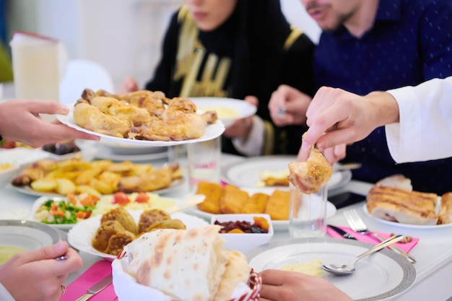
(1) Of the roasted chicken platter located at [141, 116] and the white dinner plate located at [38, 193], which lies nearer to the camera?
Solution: the roasted chicken platter
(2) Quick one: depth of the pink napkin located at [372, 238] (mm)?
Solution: 1505 millimeters
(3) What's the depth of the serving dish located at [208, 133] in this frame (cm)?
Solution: 140.7 centimeters
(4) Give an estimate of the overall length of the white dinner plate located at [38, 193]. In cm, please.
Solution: 33.9 centimeters
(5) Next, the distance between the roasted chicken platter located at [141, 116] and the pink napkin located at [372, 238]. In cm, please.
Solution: 44.0 centimeters
